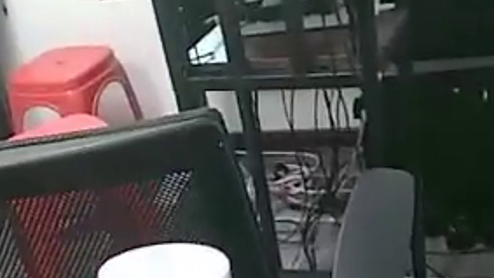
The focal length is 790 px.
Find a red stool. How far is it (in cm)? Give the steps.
Position in the image: (67, 79)
Endpoints: (8, 94), (128, 80)
Span in the image = sqrt((128 - 8)**2 + (94 - 80)**2) = 121 px
Real span ~ 32.6 cm
Distance from the camera = focal length * real span / span in the image = 790 * 32.6 / 121 = 212.8 cm
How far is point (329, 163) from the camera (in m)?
2.016
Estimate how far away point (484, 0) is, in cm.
162.8
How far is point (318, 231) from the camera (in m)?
1.799
